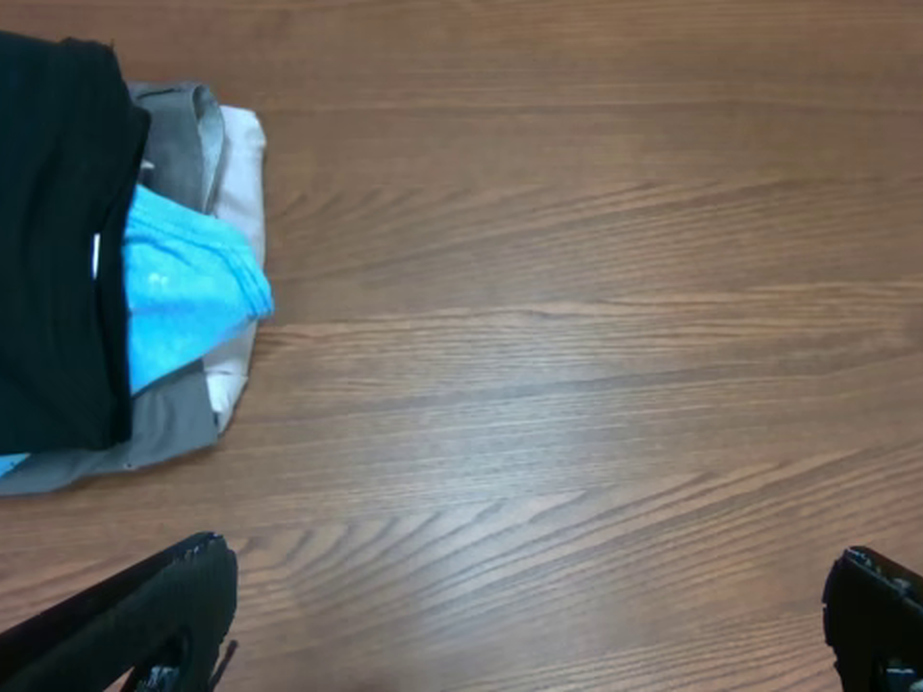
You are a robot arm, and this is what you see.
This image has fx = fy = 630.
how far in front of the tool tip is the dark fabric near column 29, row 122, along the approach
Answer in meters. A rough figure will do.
0.30 meters
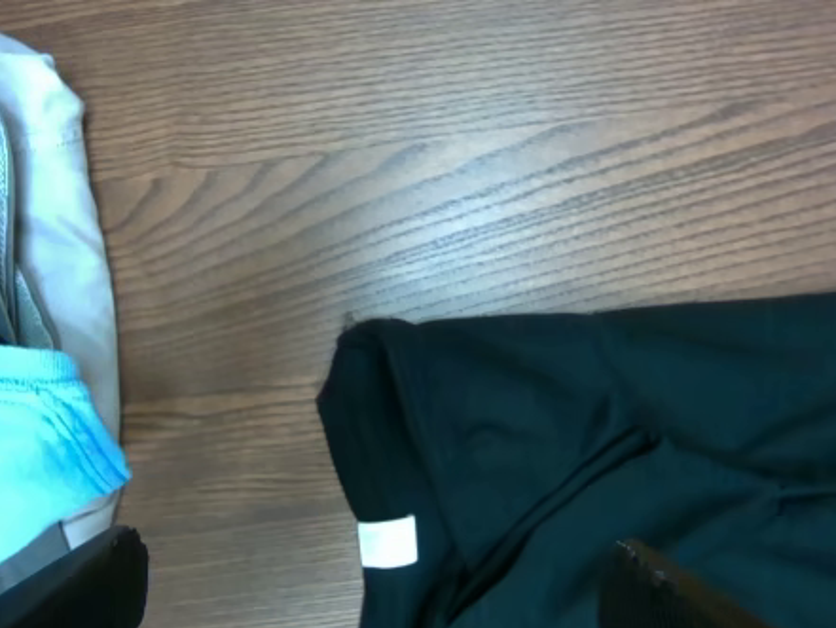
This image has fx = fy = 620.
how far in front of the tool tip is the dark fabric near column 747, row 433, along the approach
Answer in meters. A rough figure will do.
0.22 meters
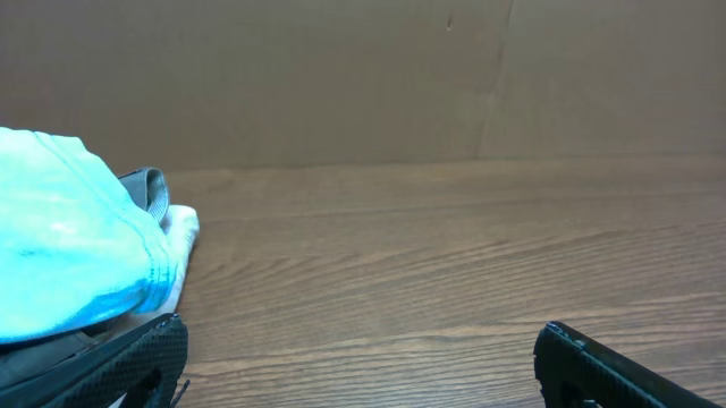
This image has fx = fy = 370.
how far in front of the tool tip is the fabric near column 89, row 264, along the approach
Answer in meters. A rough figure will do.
0.10 meters
